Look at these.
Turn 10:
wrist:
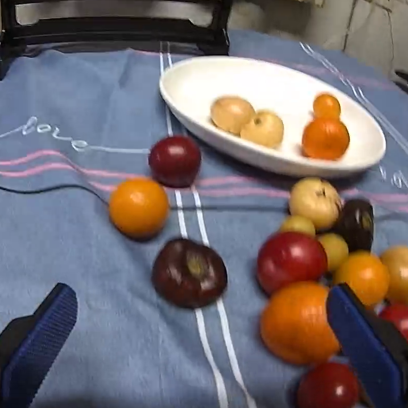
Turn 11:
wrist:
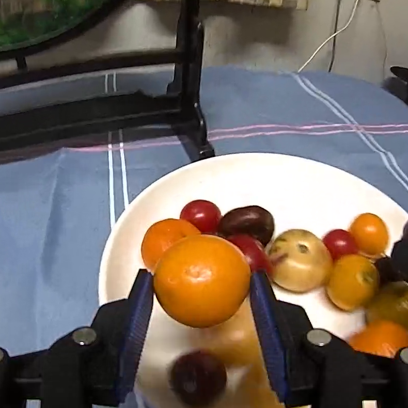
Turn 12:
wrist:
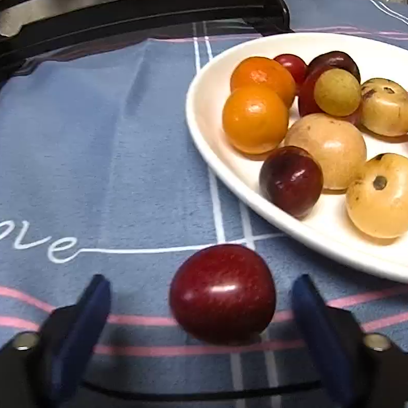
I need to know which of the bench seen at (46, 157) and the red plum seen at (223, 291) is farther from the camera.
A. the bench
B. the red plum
A.
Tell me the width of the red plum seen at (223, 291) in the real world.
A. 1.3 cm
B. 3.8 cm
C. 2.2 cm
B.
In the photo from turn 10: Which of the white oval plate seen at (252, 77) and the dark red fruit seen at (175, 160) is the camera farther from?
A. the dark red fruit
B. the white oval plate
B.
